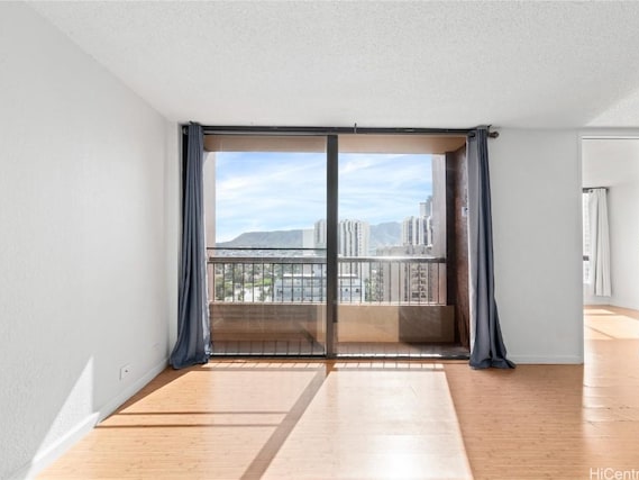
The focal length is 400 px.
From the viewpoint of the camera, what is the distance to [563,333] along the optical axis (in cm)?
407

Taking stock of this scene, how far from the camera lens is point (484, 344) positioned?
3.91 metres

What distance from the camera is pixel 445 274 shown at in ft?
13.9

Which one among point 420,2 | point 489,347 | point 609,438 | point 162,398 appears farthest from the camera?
point 489,347

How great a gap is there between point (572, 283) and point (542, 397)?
1.48 m

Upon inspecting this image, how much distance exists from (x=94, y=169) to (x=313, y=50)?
1623mm

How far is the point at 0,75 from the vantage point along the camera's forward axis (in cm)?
185

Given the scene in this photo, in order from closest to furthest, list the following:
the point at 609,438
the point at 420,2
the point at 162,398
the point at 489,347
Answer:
the point at 420,2 < the point at 609,438 < the point at 162,398 < the point at 489,347

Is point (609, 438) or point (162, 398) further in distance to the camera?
point (162, 398)

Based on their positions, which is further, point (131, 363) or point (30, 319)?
point (131, 363)

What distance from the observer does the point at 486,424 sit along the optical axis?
268 cm

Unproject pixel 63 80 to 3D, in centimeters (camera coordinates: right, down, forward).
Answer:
(-148, -92, 231)

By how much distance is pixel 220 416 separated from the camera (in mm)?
2792

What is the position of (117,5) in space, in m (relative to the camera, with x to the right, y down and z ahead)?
(-1.02, -1.19, 2.01)

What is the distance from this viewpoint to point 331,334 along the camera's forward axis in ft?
13.6

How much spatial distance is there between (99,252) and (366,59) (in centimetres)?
218

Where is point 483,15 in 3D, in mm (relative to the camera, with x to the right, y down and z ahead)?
(848, -1161, 2045)

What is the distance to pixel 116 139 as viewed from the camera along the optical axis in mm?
2923

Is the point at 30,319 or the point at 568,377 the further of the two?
the point at 568,377

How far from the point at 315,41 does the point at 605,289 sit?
755 cm

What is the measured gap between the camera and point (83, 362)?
251 centimetres

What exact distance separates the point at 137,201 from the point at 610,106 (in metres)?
4.08

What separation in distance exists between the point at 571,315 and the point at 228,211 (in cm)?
371
